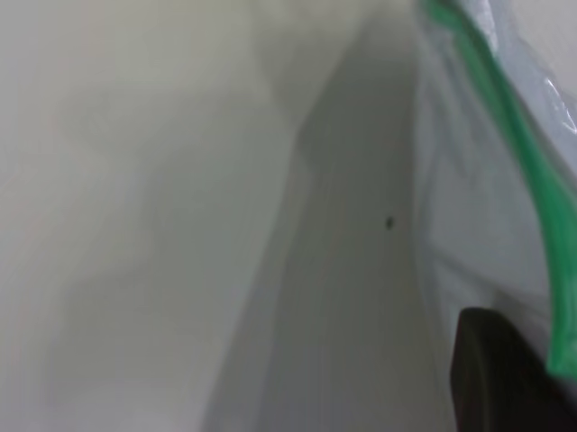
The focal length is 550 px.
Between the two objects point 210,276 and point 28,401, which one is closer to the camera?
point 28,401

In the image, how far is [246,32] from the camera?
0.994ft

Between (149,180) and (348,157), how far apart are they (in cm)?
10.1

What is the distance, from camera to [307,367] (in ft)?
0.736

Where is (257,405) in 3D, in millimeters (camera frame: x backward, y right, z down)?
(-211, -14, 70)

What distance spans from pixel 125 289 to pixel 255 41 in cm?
15.7

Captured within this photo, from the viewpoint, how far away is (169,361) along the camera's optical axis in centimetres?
20.7

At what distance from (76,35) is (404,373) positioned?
0.717 feet

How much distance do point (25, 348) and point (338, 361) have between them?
0.120 m

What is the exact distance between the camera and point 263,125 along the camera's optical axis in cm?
27.7

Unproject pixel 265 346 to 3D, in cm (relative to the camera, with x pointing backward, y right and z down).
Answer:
(-22.3, -1.2, 5.0)

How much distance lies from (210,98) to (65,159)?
76 millimetres

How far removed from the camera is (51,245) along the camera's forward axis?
0.720 feet

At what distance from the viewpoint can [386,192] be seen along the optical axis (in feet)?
0.922

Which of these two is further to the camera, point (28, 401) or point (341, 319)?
point (341, 319)

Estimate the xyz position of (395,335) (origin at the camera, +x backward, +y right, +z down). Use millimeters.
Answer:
(-246, 45, 50)

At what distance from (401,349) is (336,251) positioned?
5.2cm

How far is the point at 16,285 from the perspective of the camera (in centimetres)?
20.9

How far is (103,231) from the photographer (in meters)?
0.229

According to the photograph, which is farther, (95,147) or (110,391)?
(95,147)

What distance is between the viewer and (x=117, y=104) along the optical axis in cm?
25.7
